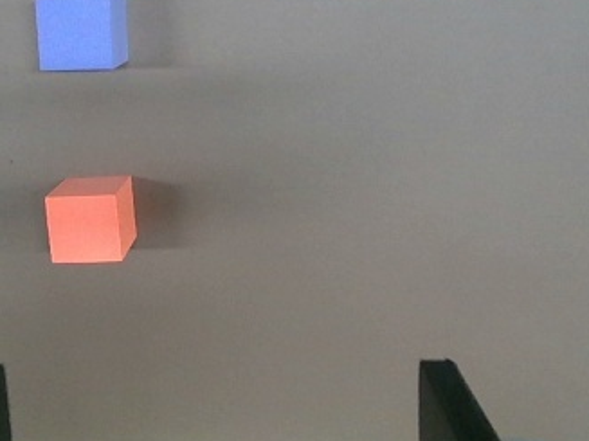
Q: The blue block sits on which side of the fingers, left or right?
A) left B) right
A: A
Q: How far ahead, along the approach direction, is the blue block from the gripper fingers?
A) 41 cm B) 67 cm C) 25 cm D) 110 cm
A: A
